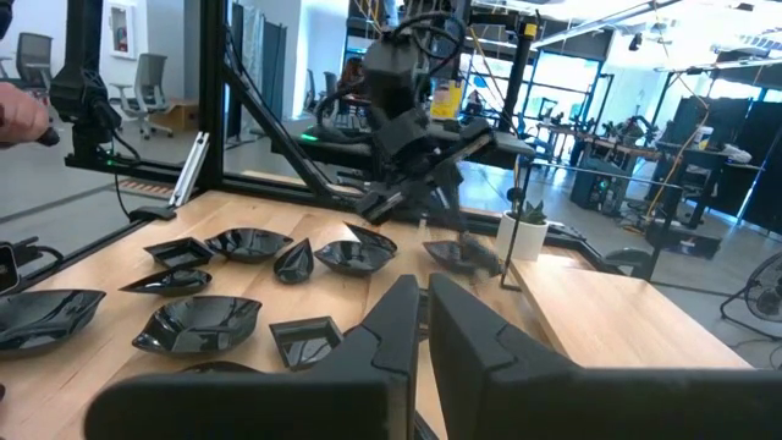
If you want to line up with the glossy black rounded mini plate seen at [202, 324], is it a left or a right move? -> left
Along the approach vector, what's the offset from the TCP to the glossy black rounded mini plate seen at [202, 324]? -> 0.185 m
Check the wrist cam and decide if the hand goes up or down to aim at the glossy black rounded mini plate seen at [202, 324]. -> down
